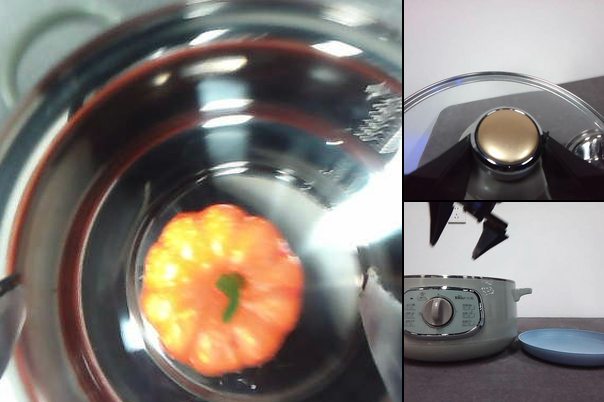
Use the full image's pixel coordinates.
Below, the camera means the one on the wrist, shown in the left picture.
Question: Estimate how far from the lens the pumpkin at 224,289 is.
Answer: about 8.0 in

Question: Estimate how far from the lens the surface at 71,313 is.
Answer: about 8.9 in

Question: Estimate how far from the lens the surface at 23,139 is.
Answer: about 7.6 in

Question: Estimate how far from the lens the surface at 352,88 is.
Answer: about 8.5 in

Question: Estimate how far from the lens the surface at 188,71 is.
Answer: about 8.6 in

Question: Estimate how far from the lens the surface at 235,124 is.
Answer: about 10.0 in

